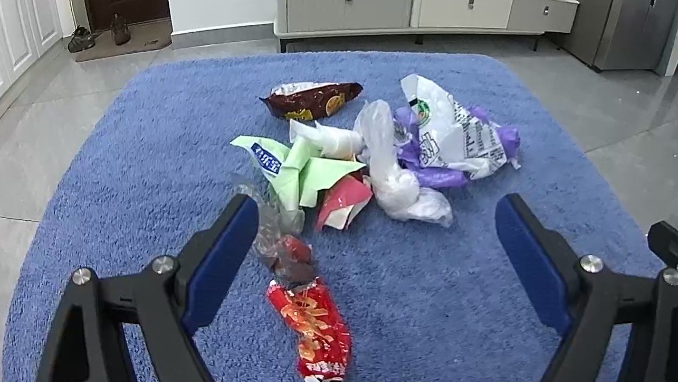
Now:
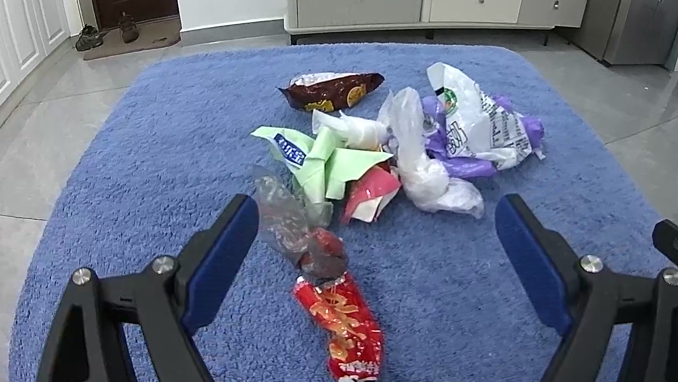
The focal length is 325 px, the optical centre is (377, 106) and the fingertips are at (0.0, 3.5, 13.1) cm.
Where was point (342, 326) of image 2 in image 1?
[310, 328]
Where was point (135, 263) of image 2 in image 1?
[121, 265]
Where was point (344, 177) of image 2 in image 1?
[317, 186]
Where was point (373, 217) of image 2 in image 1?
[344, 225]
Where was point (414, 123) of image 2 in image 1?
[385, 134]
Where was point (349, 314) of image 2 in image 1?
[318, 317]
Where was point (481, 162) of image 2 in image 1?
[453, 172]
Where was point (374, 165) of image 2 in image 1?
[346, 175]
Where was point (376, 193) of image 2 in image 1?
[348, 202]
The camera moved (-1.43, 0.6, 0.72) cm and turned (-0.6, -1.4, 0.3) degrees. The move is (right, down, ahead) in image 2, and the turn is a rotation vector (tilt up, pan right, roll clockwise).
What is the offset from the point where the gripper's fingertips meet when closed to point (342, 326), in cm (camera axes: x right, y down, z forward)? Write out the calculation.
Match in image 1: (310, 328)
Lens distortion: too large to triangulate
Depth ≈ 13.7 cm
Right of the camera ≈ -1.8 cm
Down from the camera ≈ 11.2 cm
Offset = (right, down, depth) - fingertips = (-1.8, 11.2, 13.7) - (0.0, 3.5, 13.1) = (-1.8, 7.7, 0.6) cm
Is that point where the fingertips would close? no
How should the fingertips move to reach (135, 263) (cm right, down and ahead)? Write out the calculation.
Match in image 1: (121, 265)
Lens distortion: too large to triangulate
Depth ≈ 16.5 cm
Right of the camera ≈ -17.5 cm
Down from the camera ≈ 11.4 cm
Offset = (right, down, depth) - fingertips = (-17.5, 11.4, 16.5) - (0.0, 3.5, 13.1) = (-17.5, 7.9, 3.4) cm
Is that point where the fingertips would close? no
